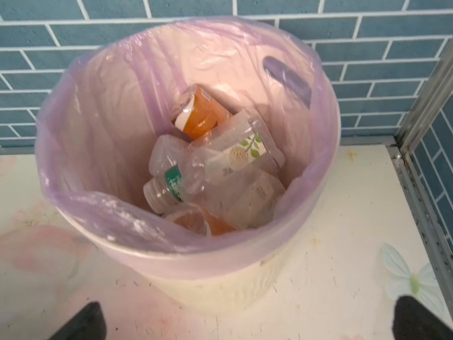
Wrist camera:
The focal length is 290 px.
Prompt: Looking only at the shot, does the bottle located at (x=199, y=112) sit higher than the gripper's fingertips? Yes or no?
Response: Yes.

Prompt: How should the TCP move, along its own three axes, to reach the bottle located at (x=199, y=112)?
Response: Move 2.3in left, 1.8in down and 11.5in forward.

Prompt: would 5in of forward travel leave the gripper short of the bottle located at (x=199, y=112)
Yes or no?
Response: Yes

